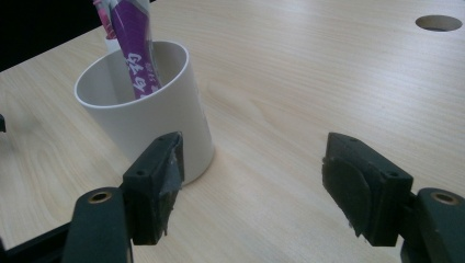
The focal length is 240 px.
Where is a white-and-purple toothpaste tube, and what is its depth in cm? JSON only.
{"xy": [129, 14], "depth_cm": 14.4}
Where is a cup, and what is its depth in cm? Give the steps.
Pixel: (134, 121)
Opposite edges: (104, 130), (201, 103)
Apparent size = √((201 - 104)² + (130 - 103)²) = 101 px
Actual size ≈ 6.5 cm
Distance = focal length × actual size / apparent size = 240 × 6.5 / 101 = 15.4 cm
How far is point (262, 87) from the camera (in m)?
0.277
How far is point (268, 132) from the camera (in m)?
0.230
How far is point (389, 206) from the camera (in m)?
0.068
